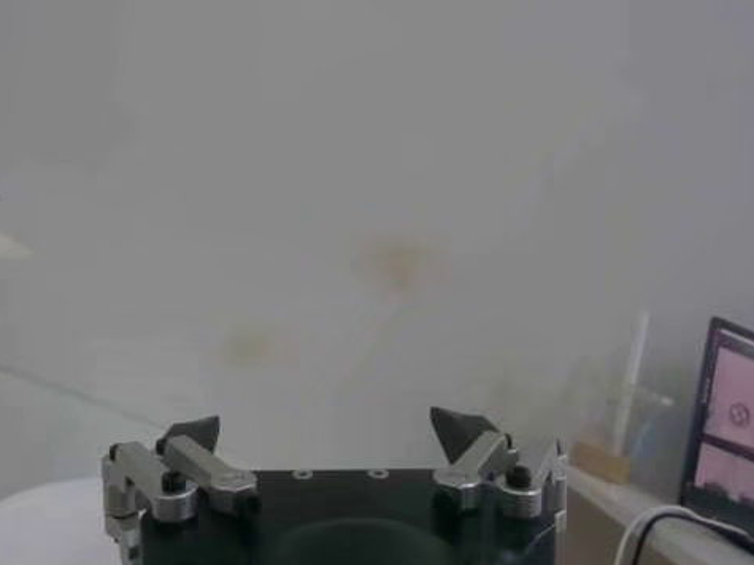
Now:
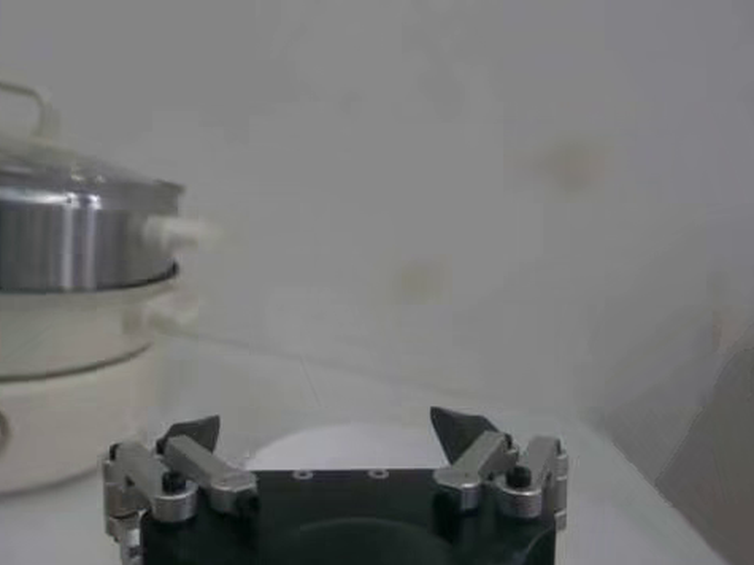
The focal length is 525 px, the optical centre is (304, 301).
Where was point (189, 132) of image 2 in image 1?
[42, 154]
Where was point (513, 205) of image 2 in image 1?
[344, 289]
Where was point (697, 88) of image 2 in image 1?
[500, 220]
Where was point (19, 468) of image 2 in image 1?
out of view
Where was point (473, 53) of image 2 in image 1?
[327, 147]
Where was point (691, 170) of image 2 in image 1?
[490, 287]
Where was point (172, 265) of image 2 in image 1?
out of view
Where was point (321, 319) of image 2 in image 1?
[144, 368]
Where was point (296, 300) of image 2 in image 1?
[121, 345]
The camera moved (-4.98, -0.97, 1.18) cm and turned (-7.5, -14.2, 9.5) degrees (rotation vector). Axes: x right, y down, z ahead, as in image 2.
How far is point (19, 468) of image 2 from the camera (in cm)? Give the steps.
Same point in image 1: out of view, so can't triangulate
Depth by eye ≈ 35.3 cm
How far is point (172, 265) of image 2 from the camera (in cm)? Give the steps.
Same point in image 1: out of view, so can't triangulate
Depth by eye ≈ 44.5 cm
